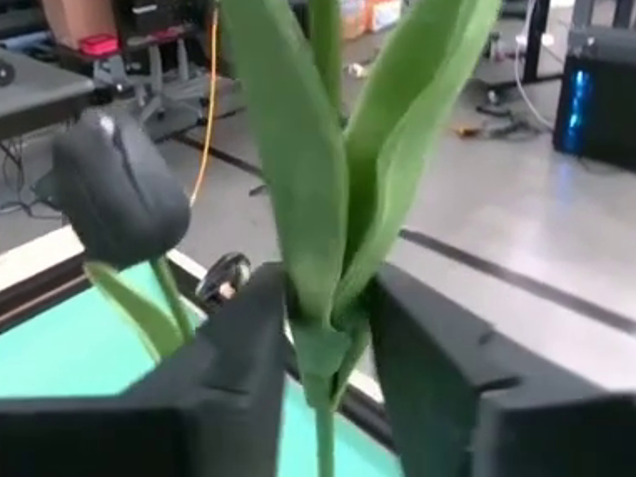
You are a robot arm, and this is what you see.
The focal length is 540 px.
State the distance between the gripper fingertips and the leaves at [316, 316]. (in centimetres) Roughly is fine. 1 centimetre
